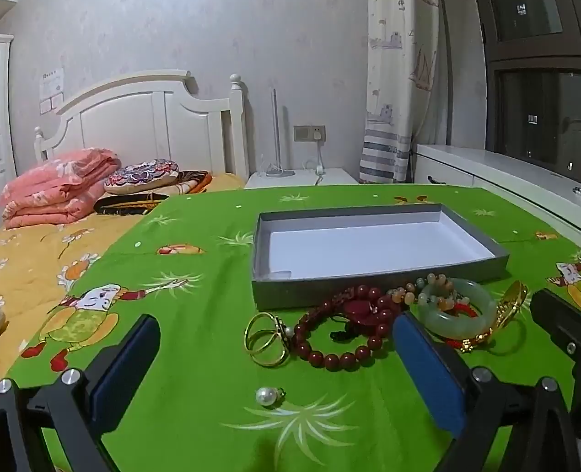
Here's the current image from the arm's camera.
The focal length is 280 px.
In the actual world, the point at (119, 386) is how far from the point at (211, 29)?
Around 170 centimeters, point to point.

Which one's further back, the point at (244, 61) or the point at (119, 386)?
The point at (244, 61), I'd say.

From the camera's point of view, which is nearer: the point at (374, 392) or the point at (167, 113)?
Pretty sure it's the point at (374, 392).

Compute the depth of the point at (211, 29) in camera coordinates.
121 centimeters, roughly.

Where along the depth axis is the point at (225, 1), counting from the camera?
Depth: 114 centimeters.

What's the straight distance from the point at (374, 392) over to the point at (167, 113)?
My estimate is 161 centimeters.

